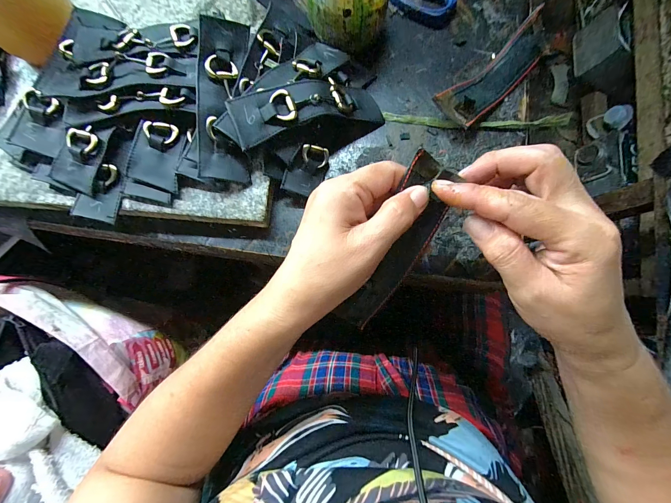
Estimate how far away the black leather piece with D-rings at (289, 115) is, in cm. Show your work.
Endpoints: (214, 126), (384, 124)
True size ≈ 14.1 cm
Apparent size = sqrt((384 - 214)^2 + (126 - 124)^2) = 170 px
Focal length ≈ 290 px
Depth = focal length * true size / apparent size = 290 * 14.1 / 170 = 24.1 cm
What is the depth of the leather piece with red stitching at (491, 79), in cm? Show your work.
Endpoints: (434, 100), (544, 5)
True size ≈ 13.4 cm
Apparent size = sqrt((544 - 434)^2 + (100 - 5)^2) = 145 px
Depth = focal length * true size / apparent size = 290 * 13.4 / 145 = 26.8 cm
